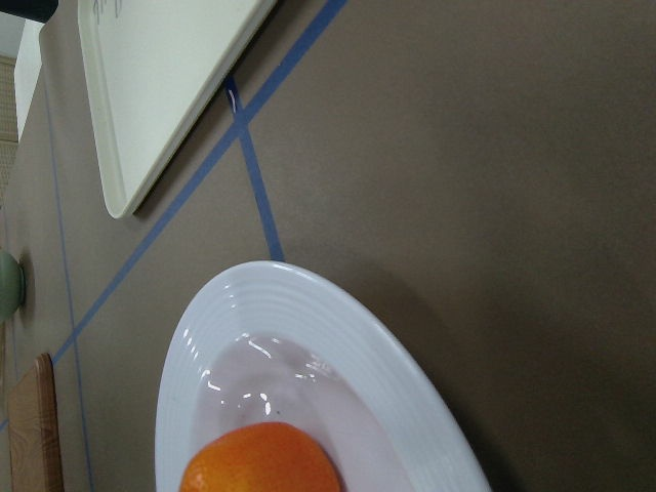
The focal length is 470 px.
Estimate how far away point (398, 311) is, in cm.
18.5
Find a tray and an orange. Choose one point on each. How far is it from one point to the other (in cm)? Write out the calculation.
Tray: at (158, 56), depth ≈ 35.2 cm
Orange: at (272, 456), depth ≈ 19.2 cm
Difference in the image plane ≈ 24.9 cm
Depth difference = 35.2 − 19.2 = 16.0 cm
Total distance = √(difference in the image plane² + depth difference²) = √(24.9² + 16.0²) = 29.6 cm
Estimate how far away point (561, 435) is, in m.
0.139
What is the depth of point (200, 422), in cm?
24.8
